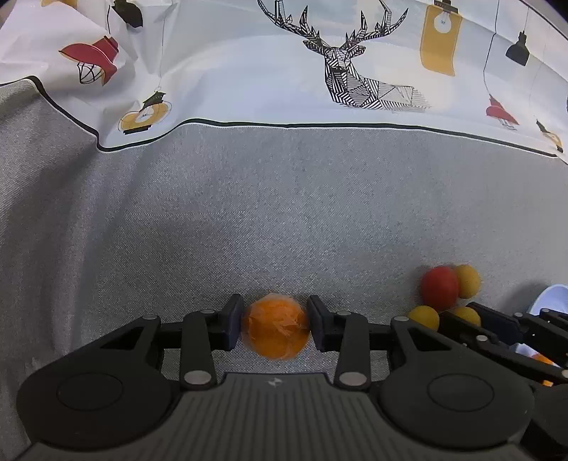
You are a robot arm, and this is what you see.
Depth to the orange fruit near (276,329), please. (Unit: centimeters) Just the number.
12.3
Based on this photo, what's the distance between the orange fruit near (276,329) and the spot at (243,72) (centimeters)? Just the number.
26.7
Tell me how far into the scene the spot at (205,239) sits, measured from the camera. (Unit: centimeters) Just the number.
18.5
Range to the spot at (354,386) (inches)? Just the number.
2.3
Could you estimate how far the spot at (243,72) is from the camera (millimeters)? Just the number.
253
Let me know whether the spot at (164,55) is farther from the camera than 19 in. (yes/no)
No
